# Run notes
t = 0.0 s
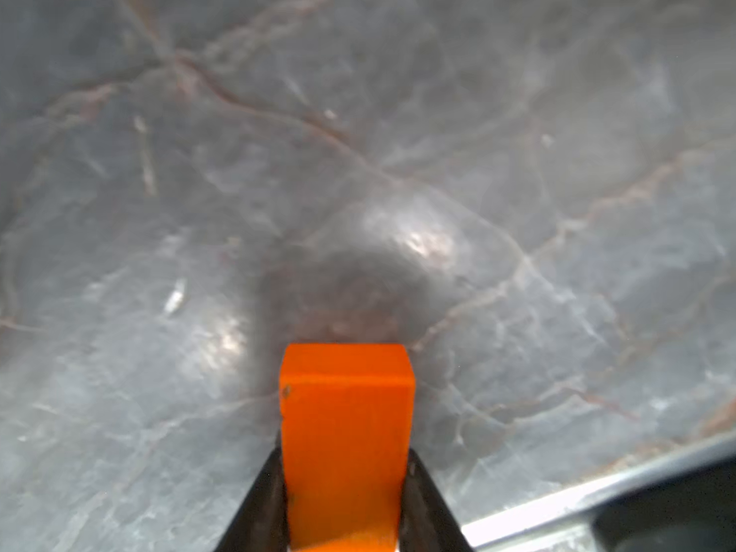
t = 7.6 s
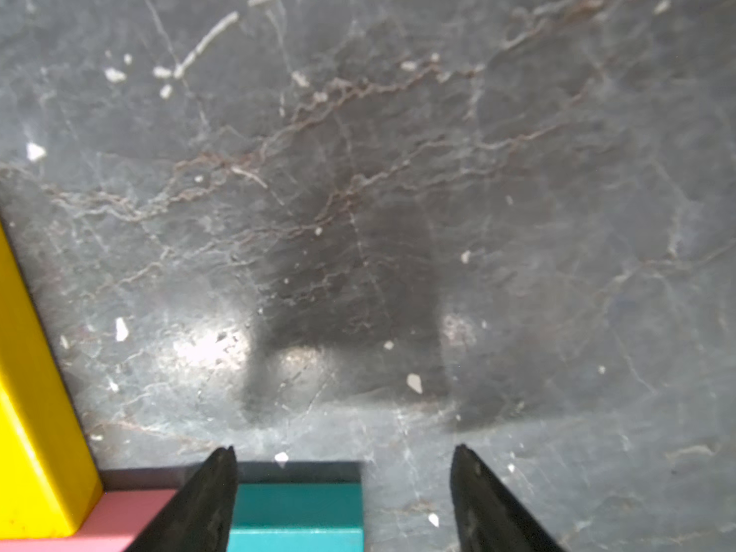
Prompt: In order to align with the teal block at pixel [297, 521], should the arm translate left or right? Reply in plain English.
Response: That's left.

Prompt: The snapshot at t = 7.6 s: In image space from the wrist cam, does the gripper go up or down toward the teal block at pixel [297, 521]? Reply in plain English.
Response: Shift down.

